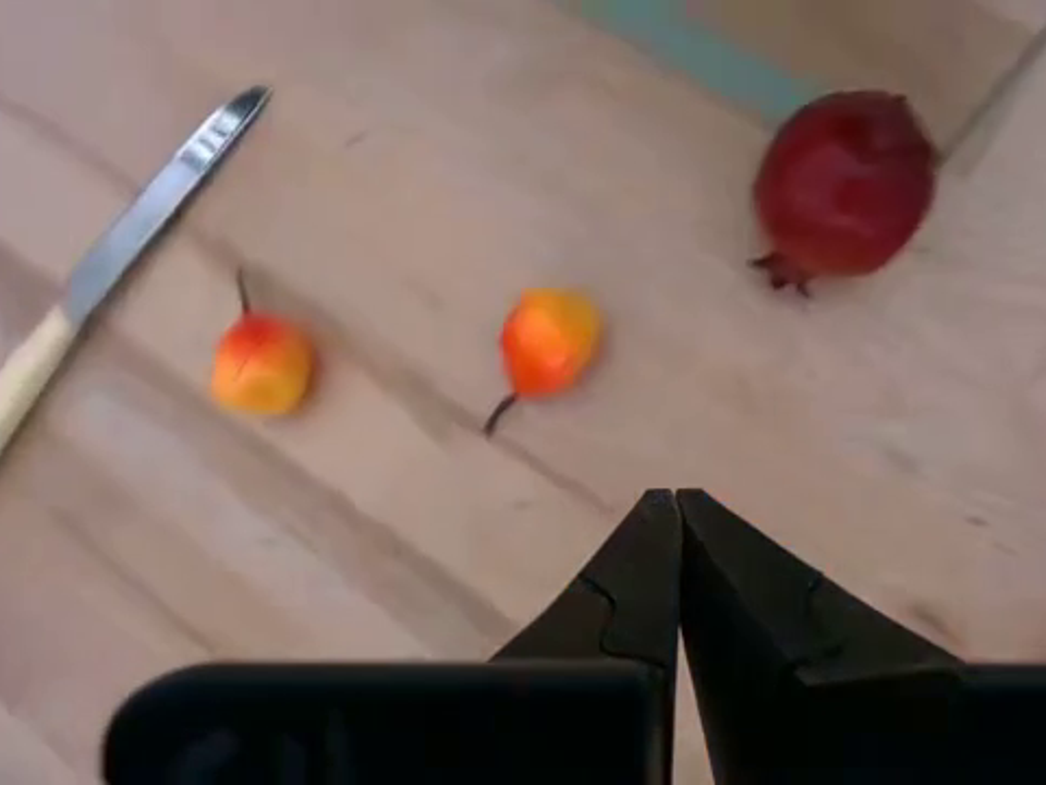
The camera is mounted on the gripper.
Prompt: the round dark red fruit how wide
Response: 44 mm

